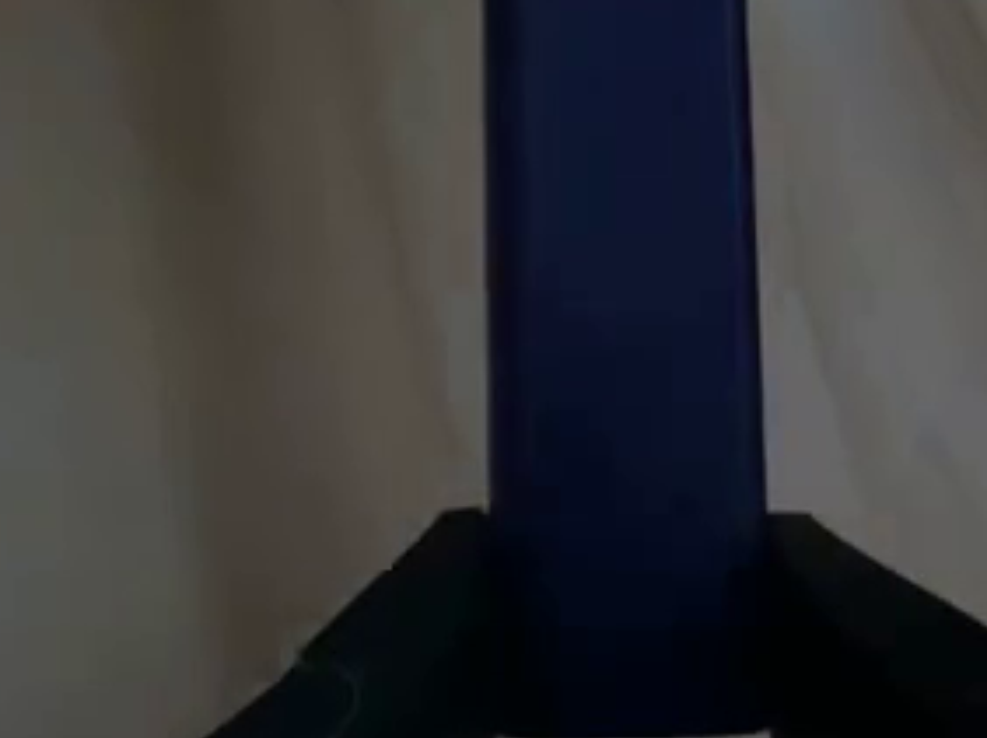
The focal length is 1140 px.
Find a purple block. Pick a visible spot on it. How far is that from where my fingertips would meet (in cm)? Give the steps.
Where the fingertips would meet: at (620, 562), depth ≈ 10.9 cm
Purple block: at (614, 257), depth ≈ 9.9 cm
Ahead = object depth - fingertip depth = 9.9 - 10.9 = -1.0 cm
Right of the fingertips ≈ -0.2 cm
Down from the fingertips ≈ -2.8 cm
Distance = √(ahead² + right² + down²) = √((-1.0)² + (-0.2)² + (-2.8)²) = 3.0 cm
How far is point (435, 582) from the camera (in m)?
0.086
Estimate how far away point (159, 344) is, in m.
0.205
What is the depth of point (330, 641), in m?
0.076
